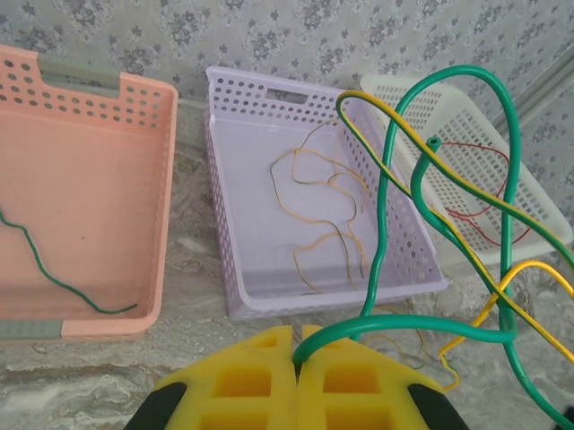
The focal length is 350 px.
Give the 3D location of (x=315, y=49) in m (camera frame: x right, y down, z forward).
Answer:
(0.037, -0.259, 0.546)

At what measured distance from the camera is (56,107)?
0.41m

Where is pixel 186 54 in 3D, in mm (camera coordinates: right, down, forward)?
(-150, -233, 503)

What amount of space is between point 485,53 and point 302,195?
1.464ft

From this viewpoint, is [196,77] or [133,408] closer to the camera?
[133,408]

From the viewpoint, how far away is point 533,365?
0.50 metres

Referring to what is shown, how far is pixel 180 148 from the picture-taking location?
0.48m

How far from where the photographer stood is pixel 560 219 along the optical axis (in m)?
0.54

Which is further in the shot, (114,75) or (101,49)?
(101,49)

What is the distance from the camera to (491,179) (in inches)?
24.77

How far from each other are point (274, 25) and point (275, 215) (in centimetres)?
27.1

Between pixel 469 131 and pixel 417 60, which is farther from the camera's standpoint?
pixel 469 131

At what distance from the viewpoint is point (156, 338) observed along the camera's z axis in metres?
0.34

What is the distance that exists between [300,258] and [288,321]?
0.08 m

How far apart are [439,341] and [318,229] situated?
0.715ft

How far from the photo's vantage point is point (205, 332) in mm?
360

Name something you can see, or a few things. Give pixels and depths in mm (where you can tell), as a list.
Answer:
- thin yellow cable (527, 263)
- lilac perforated plastic basket (223, 198): 358 mm

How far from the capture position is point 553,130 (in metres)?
0.73
